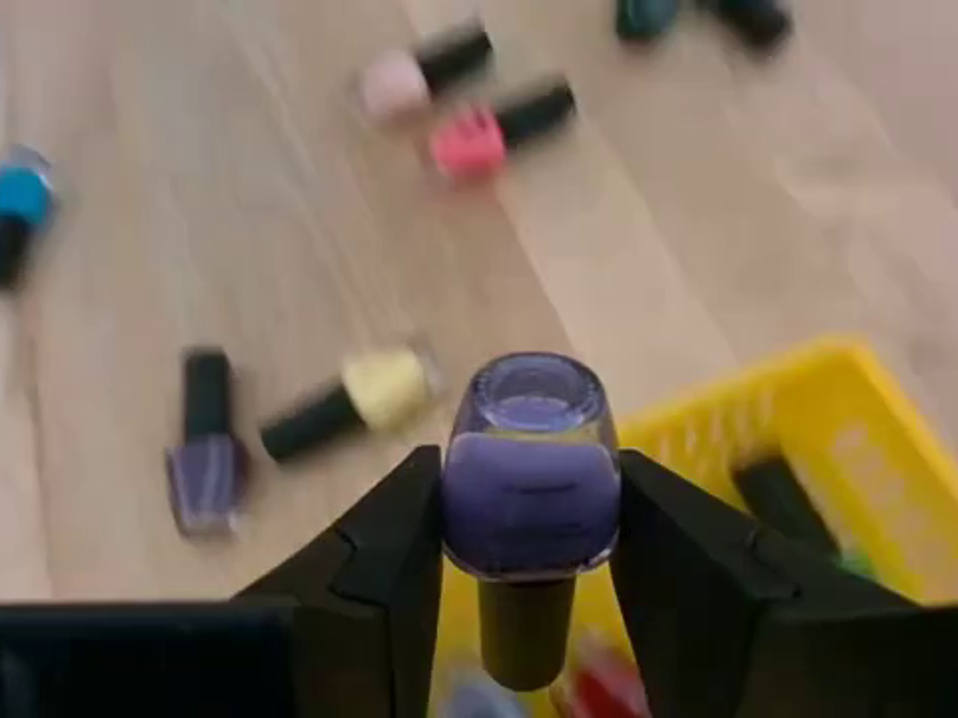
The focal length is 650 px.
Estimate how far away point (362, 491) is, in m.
0.21
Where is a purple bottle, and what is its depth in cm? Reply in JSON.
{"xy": [529, 487], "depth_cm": 8.1}
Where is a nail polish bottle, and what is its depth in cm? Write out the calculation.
Location: (485, 132)
Endpoints: (432, 156), (573, 109)
Size in the image = sqrt((573 - 432)^2 + (156 - 109)^2) = 149 px
True size ≈ 5.7 cm
Depth = focal length * true size / size in the image = 650 * 5.7 / 149 = 24.9 cm
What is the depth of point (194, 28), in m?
0.31
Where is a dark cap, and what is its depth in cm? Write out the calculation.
Location: (529, 116)
Endpoints: (501, 130), (572, 94)
Size in the image = sqrt((572 - 501)^2 + (130 - 94)^2) = 80 px
True size ≈ 3.0 cm
Depth = focal length * true size / size in the image = 650 * 3.0 / 80 = 24.4 cm
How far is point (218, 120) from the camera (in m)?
0.28
